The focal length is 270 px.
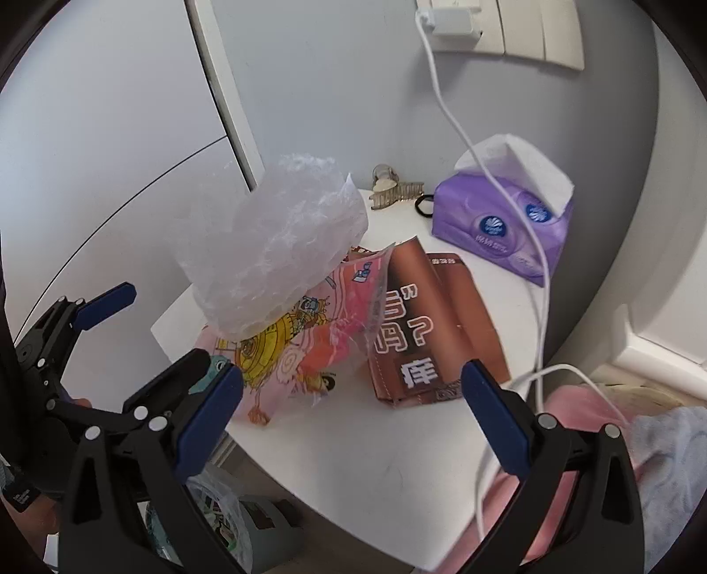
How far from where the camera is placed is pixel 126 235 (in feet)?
0.96

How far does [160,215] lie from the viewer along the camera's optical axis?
0.34 metres

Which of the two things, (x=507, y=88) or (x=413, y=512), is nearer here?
(x=413, y=512)

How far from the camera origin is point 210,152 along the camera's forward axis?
35.4 cm

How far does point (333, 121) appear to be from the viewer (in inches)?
11.92

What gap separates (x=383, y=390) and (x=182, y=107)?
18.26 inches

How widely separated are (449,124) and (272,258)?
9.26 inches

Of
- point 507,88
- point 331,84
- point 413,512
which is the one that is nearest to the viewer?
point 413,512

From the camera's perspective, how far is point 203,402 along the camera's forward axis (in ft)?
0.24

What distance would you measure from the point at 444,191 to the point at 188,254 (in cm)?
20.7

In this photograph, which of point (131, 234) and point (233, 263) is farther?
point (131, 234)

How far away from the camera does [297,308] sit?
21.6 centimetres

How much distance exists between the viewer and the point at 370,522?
0.12 m

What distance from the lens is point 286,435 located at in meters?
0.16

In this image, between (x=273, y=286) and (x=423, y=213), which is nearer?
(x=273, y=286)

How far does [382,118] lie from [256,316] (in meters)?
0.26

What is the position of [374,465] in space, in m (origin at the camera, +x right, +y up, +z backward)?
(0.012, -0.103, -0.140)

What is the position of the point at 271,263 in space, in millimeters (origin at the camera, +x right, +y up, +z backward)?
(-48, 18, -150)

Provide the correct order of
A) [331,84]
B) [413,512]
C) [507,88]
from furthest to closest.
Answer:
[331,84]
[507,88]
[413,512]

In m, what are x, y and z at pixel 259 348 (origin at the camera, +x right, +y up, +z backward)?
(-0.076, -0.043, -0.205)

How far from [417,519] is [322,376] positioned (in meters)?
0.10

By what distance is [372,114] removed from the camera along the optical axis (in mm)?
272

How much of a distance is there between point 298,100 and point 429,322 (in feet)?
1.09
